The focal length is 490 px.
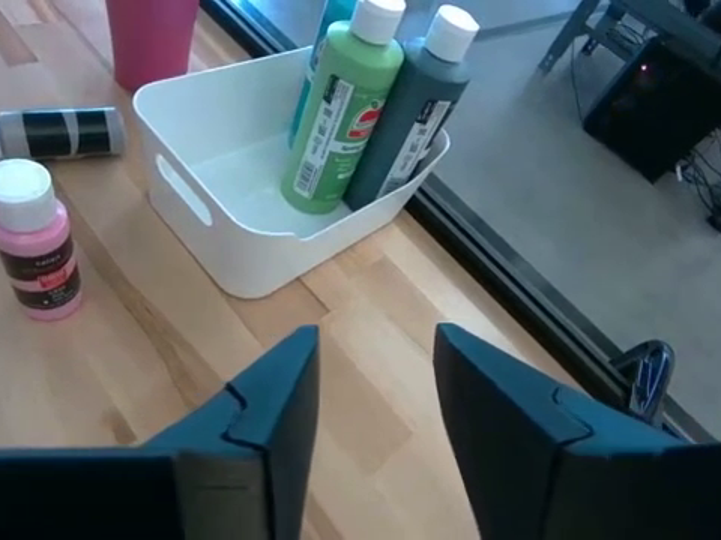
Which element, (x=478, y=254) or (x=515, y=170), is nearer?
(x=478, y=254)

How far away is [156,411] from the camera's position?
0.873ft

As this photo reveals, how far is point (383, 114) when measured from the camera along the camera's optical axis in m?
0.330

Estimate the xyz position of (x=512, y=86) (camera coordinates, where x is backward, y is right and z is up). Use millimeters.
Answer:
(-2523, 780, 945)

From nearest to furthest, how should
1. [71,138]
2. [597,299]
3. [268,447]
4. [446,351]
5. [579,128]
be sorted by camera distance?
[268,447]
[446,351]
[71,138]
[597,299]
[579,128]

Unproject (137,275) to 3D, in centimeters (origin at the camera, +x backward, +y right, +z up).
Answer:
(-31.0, -14.4, -0.3)

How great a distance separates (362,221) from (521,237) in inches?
63.17

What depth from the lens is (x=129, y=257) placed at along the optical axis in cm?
31.5

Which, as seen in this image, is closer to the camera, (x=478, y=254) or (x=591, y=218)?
(x=478, y=254)

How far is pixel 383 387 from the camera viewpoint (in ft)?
1.057

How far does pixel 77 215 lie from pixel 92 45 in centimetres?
19.9

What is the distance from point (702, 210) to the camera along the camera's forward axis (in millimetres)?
2351

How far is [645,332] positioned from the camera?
174.1 cm

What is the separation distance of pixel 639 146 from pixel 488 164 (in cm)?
83.8

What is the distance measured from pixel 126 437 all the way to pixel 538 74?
291.2 centimetres

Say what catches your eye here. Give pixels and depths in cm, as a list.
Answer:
- dark teal bottle (418, 105): 31.6 cm
- white tray (257, 212): 36.9 cm
- black bottle (48, 132): 31.6 cm
- pink bottle (33, 242): 22.2 cm
- green bottle (347, 99): 30.3 cm

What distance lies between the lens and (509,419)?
0.247 ft

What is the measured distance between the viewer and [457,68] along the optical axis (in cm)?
31.0
